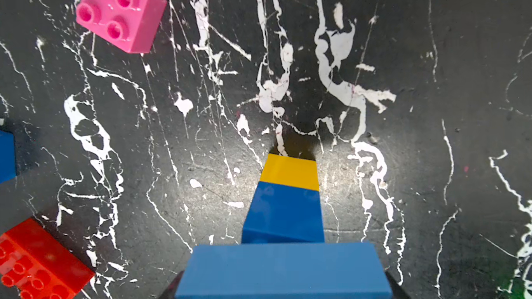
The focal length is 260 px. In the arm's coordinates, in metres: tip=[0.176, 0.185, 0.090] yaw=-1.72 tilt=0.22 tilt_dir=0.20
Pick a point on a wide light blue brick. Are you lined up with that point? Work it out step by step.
Wide light blue brick: pixel (282, 273)
Going straight down, the gripper lands at: (289, 282)
Error right in the image ≈ -0.001 m
Error up in the image ≈ 0.018 m
Image right, in the arm's axes = (cos(yaw), sin(yaw)) = (cos(-1.72), sin(-1.72)) = (-0.149, -0.989)
Image up, in the arm's axes = (-sin(yaw), cos(yaw)) = (0.989, -0.149)
Move = error right · image right + error up · image up = -0.001 · (-0.149, -0.989) + 0.018 · (0.989, -0.149) = (0.018, -0.002) m
Goal = tip + move = (0.176, 0.185) + (0.018, -0.002) = (0.194, 0.183) m
Distance to move = √(0.018² + (-0.002)²) = 0.018 m
Lined up (within 0.02 m)? 0.018 < 0.02, so yes
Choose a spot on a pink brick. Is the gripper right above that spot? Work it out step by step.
Pink brick: pixel (120, 6)
Going straight down, the gripper lands at: (289, 282)
Error right in the image ≈ -0.092 m
Error up in the image ≈ 0.097 m
Image right, in the arm's axes = (cos(yaw), sin(yaw)) = (cos(-1.72), sin(-1.72)) = (-0.149, -0.989)
Image up, in the arm's axes = (-sin(yaw), cos(yaw)) = (0.989, -0.149)
Move = error right · image right + error up · image up = -0.092 · (-0.149, -0.989) + 0.097 · (0.989, -0.149) = (0.110, 0.077) m
Goal = tip + move = (0.176, 0.185) + (0.110, 0.077) = (0.286, 0.262) m
Distance to move = √(0.110² + 0.077²) = 0.134 m
Lined up (within 0.02 m)? 0.134 ≥ 0.02, so no
